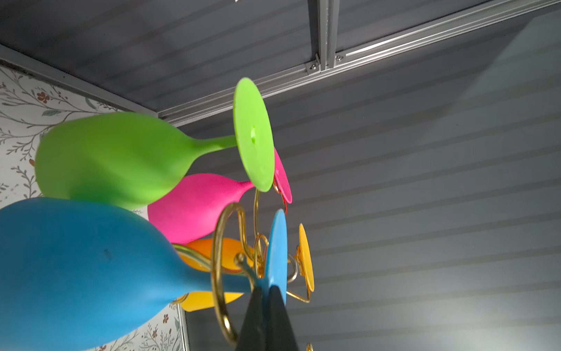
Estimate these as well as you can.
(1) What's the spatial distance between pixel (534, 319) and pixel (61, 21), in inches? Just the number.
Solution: 36.1
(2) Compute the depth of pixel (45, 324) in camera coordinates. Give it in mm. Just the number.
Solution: 104
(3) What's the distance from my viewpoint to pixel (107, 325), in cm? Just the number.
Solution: 11.3
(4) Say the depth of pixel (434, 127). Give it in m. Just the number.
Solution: 0.524
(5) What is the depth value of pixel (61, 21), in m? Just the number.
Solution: 0.296
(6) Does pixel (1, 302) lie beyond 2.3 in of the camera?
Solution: yep
